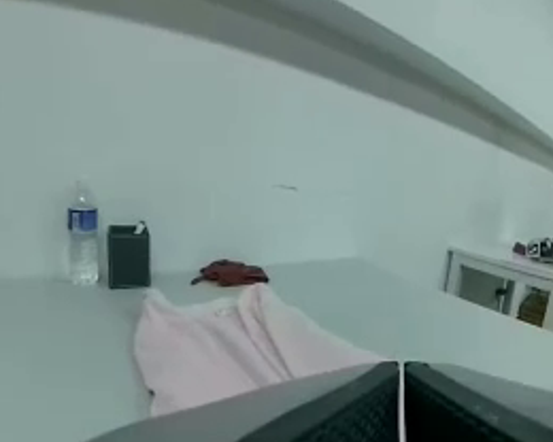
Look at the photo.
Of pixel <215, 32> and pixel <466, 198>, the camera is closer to pixel <215, 32>.
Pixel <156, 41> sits 0.712 m from the camera.
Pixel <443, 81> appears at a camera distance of 1.091 m.
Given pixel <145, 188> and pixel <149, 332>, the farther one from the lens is pixel <145, 188>.
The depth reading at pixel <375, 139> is 1.040 m.
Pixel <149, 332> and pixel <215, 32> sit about 0.676 m from each other.
